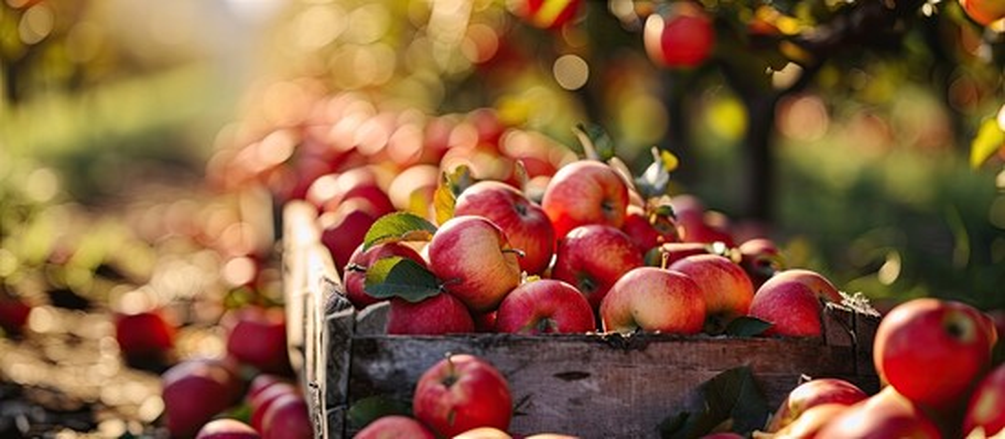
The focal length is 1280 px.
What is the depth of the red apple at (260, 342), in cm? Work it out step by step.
Edge pixels: (257, 306), (257, 368)
Actual span ≈ 16.7 cm
Apparent span = 368 − 306 = 62 px
Depth = focal length × actual span / apparent span = 1280 × 16.7 / 62 = 344.8 cm
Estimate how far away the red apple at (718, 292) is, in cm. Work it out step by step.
Edge pixels: (680, 259), (722, 329)
Actual span ≈ 14.3 cm
Apparent span = √((722 − 680)² + (329 − 259)²) = 82 px
Depth = focal length × actual span / apparent span = 1280 × 14.3 / 82 = 223.2 cm
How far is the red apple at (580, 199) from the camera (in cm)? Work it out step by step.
Edge pixels: (542, 199), (629, 199)
Actual span ≈ 17.4 cm
Apparent span = 629 − 542 = 87 px
Depth = focal length × actual span / apparent span = 1280 × 17.4 / 87 = 256.0 cm
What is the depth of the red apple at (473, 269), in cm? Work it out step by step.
Edge pixels: (440, 226), (508, 293)
Actual span ≈ 15.9 cm
Apparent span = √((508 − 440)² + (293 − 226)²) = 95 px
Depth = focal length × actual span / apparent span = 1280 × 15.9 / 95 = 214.2 cm
